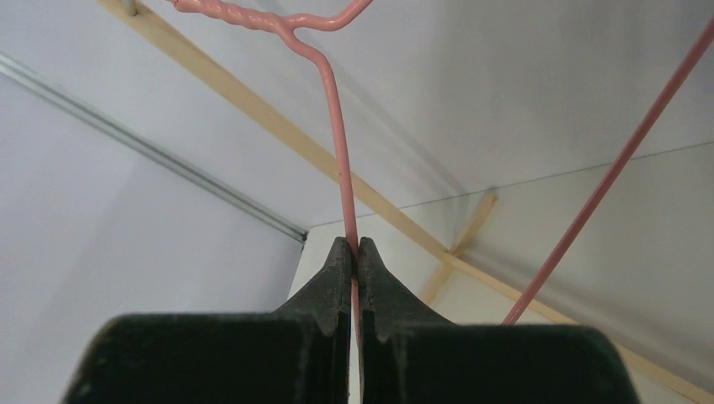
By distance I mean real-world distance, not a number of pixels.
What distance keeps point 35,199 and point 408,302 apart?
86.2cm

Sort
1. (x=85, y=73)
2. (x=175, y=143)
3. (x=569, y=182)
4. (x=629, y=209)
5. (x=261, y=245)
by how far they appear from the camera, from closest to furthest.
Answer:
(x=629, y=209)
(x=569, y=182)
(x=85, y=73)
(x=175, y=143)
(x=261, y=245)

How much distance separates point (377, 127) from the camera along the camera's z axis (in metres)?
0.585

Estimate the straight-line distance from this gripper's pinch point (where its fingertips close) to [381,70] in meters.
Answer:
0.387

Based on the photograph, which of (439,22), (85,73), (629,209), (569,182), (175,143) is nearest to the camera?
(439,22)

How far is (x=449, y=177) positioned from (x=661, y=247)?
1.042ft

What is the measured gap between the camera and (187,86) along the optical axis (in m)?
0.606

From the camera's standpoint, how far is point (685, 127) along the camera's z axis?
0.443 metres

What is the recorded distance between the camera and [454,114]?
521 millimetres

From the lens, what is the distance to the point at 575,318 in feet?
1.501

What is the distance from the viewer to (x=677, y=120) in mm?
438

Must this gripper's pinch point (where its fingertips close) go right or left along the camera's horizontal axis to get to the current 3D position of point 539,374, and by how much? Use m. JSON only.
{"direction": "right", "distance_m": 0.017}

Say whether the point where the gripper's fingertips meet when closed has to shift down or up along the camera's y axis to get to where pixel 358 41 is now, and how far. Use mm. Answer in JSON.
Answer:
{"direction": "up", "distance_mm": 218}

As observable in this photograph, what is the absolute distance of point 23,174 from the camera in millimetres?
670

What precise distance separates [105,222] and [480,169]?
0.751 meters

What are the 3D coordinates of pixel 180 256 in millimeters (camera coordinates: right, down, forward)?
(-418, 126, 840)

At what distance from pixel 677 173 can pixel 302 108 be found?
52.8cm

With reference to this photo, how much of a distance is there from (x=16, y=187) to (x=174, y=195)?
0.897 ft

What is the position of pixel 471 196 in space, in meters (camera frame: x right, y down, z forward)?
(0.207, -0.011, 0.678)

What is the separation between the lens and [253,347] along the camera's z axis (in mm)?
32

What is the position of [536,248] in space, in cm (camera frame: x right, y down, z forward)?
(26.3, 6.9, 53.9)

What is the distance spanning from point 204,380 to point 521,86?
19.59 inches

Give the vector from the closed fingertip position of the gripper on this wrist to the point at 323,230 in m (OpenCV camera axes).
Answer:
(-0.095, 0.057, 0.821)

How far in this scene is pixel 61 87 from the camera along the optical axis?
2.290ft

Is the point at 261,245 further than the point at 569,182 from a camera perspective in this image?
Yes

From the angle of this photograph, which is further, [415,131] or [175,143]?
[175,143]
